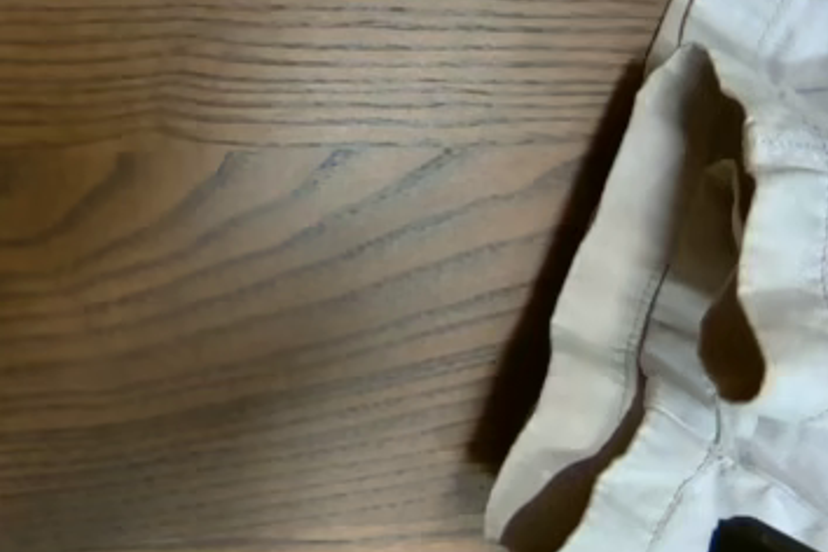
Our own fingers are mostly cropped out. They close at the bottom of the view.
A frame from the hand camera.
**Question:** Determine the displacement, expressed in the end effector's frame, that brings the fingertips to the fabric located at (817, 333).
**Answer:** 0.128 m right, 0.032 m down, 0.108 m forward.

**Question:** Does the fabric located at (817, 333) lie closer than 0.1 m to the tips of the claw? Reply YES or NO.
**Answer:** NO.

